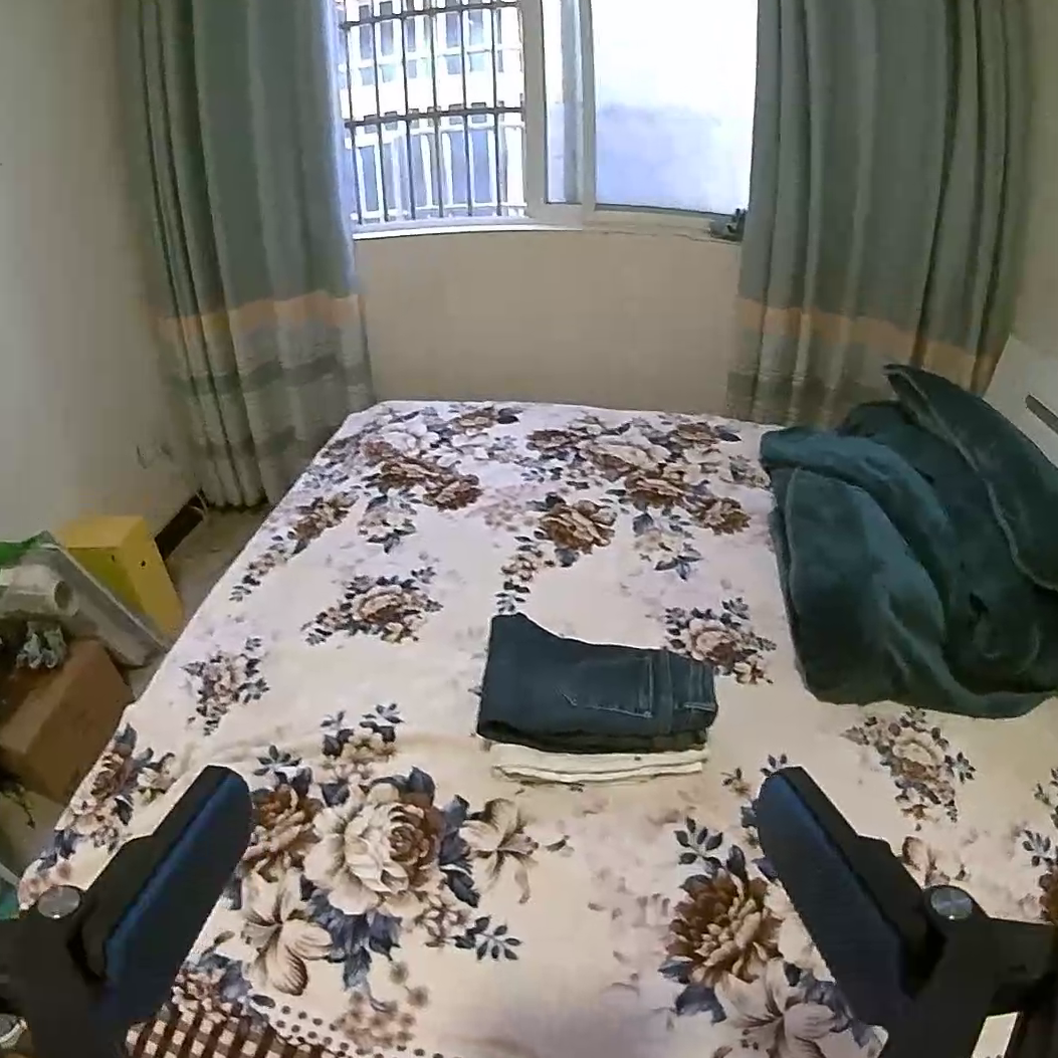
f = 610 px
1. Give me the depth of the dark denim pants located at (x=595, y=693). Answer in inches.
30.3 in
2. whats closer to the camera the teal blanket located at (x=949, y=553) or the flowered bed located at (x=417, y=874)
the flowered bed
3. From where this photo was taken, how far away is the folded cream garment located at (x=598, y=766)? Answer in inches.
28.9 in
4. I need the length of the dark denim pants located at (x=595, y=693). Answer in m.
0.298 m
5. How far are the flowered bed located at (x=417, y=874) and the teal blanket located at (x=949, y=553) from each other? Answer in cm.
93.8 cm
